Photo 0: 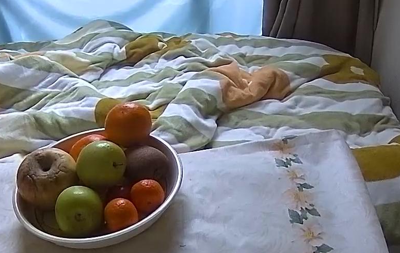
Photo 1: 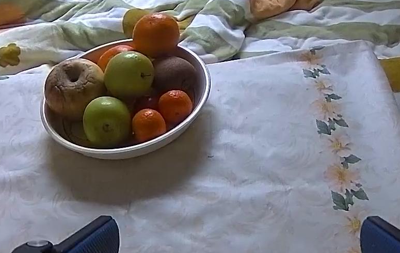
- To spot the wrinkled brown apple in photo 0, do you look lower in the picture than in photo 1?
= yes
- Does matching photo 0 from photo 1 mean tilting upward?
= yes
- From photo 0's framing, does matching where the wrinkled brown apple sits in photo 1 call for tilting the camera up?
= no
